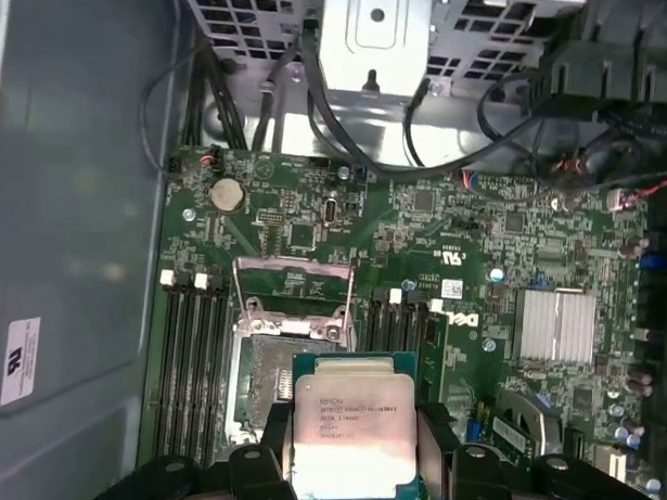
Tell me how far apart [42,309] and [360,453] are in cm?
13.5

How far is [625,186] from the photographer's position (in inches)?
10.56

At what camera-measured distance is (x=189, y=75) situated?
0.289 m

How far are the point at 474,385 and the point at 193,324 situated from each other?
0.178 meters

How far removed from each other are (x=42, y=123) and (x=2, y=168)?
2.5cm

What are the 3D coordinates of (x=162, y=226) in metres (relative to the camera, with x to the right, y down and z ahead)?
(-0.108, -0.015, 0.270)

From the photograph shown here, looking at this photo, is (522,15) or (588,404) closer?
(522,15)

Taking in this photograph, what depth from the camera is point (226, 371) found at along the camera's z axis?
0.264 meters

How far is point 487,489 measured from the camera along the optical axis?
94mm

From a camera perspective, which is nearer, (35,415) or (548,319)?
(35,415)

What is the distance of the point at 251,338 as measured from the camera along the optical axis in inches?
10.38

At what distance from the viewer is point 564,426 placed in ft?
0.867

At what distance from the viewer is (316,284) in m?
0.268

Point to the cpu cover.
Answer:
(292, 280)

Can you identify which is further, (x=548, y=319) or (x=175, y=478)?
(x=548, y=319)

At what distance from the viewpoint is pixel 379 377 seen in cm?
15.5

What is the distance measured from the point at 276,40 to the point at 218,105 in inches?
2.23

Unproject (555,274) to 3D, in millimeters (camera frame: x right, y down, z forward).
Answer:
(139, 16, 269)
